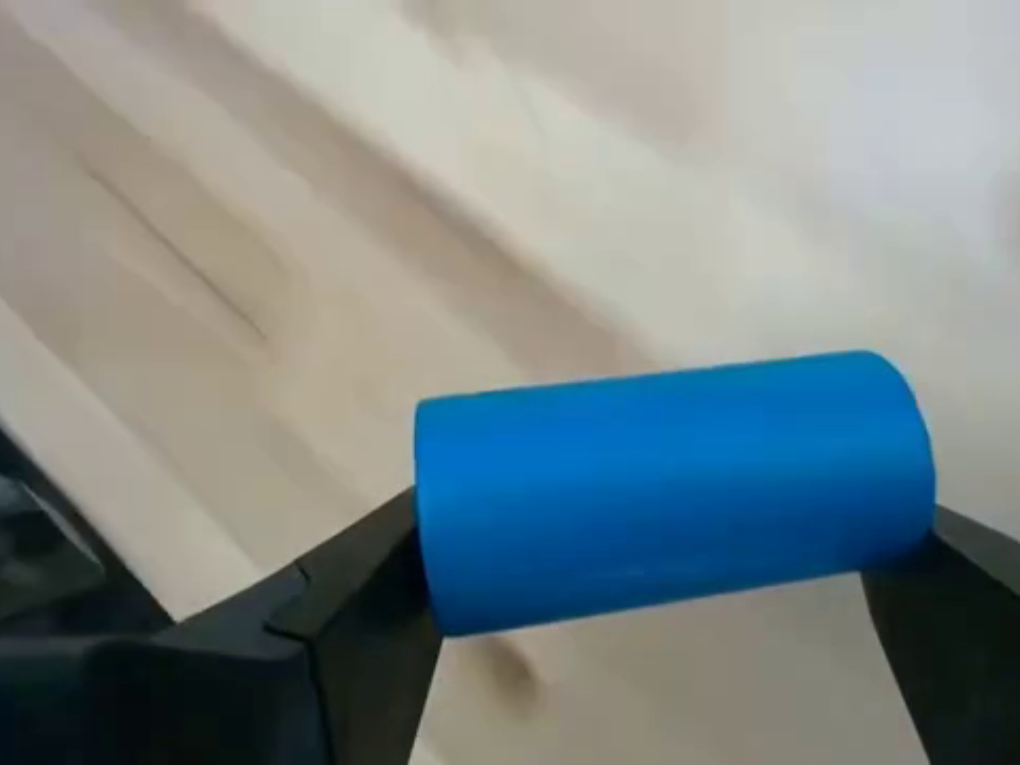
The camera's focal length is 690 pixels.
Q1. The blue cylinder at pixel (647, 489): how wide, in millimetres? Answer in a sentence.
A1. Side to side, the width of the blue cylinder at pixel (647, 489) is about 28 millimetres.

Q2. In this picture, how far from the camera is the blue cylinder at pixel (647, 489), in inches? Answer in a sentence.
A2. The camera sees the blue cylinder at pixel (647, 489) at a depth of 3.2 inches.

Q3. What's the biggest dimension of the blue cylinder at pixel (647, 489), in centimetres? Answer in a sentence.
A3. The longest measurement of the blue cylinder at pixel (647, 489) is around 6.3 centimetres.

